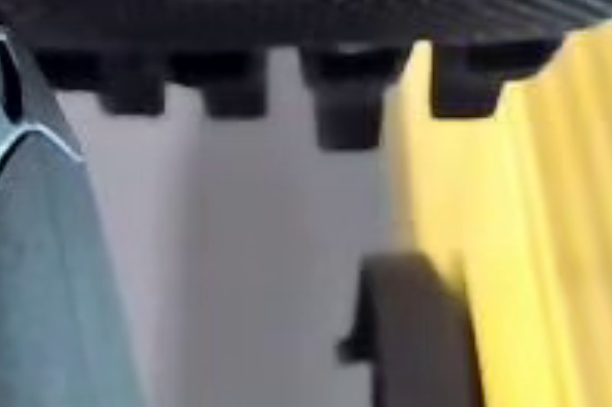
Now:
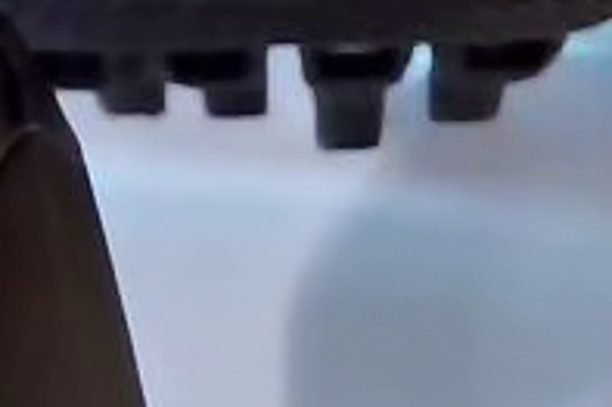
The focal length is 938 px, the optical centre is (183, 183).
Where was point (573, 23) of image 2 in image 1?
on the gripper
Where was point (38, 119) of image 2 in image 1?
on the gripper
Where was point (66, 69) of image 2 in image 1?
on the gripper
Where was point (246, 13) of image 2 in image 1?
on the gripper
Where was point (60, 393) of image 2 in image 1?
on the gripper
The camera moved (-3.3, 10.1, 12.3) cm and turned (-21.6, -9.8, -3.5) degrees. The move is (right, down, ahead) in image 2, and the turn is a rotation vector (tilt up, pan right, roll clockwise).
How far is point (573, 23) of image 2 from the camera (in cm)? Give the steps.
Same point in image 1: it moves with the camera, so can't triangulate
Depth by eye ≈ 8.5 cm
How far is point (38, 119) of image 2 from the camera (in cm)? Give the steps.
Same point in image 1: it moves with the camera, so can't triangulate
Depth by eye ≈ 7.5 cm
